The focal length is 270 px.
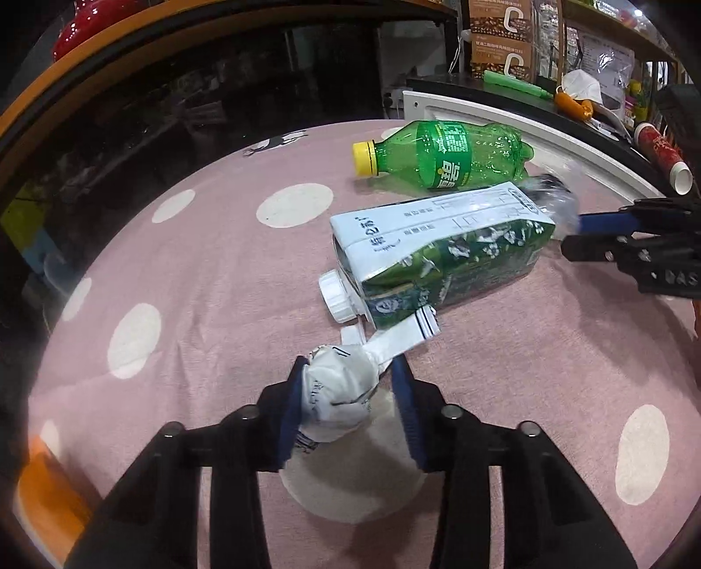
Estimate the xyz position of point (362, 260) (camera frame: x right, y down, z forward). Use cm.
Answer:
(0.5, -1.4, 11.0)

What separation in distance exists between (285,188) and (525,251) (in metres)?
0.22

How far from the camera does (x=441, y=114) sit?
49.0 cm

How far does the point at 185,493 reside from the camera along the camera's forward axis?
0.04m

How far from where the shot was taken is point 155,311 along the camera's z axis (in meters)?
0.17

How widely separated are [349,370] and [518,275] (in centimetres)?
12.4

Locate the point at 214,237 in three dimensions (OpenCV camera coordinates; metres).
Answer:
(-0.125, -0.052, 0.220)

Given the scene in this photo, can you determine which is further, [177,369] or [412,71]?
[412,71]

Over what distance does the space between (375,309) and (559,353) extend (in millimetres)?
113

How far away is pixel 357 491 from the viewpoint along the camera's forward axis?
0.10 meters

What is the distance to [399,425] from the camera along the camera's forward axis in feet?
0.37

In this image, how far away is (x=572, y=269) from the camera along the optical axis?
151mm

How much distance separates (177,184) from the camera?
13.13 inches

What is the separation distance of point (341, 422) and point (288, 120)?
128.0 cm

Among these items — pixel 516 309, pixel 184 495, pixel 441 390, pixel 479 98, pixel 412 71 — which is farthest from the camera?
pixel 412 71

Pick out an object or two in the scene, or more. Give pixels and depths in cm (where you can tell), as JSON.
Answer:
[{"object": "pink dotted cloth", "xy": [210, 270], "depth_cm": 19.2}, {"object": "crumpled white paper wad", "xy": [342, 389], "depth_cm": 9.7}, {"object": "green soda bottle", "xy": [451, 153], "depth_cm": 17.6}, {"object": "red tube", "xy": [661, 153]}, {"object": "green-and-white milk carton", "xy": [438, 253], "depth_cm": 11.2}]

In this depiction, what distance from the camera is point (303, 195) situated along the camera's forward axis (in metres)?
0.24

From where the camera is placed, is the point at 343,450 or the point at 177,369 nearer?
the point at 343,450
